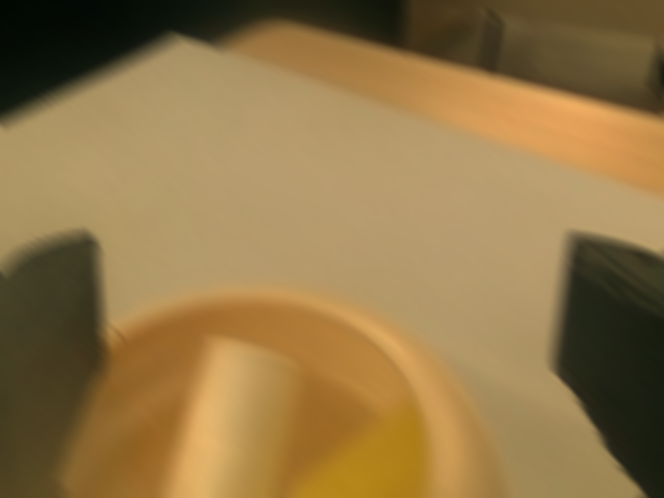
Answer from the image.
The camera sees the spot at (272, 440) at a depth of 14.9 cm.
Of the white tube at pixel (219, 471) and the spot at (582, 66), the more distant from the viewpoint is the spot at (582, 66).
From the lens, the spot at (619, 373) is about 8.9 cm away.
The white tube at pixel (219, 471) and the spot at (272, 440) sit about 1.3 cm from each other.
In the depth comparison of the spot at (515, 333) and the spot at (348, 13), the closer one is the spot at (515, 333).
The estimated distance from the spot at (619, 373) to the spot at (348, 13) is 119.2 cm.
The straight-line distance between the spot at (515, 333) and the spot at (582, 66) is 170.8 cm.
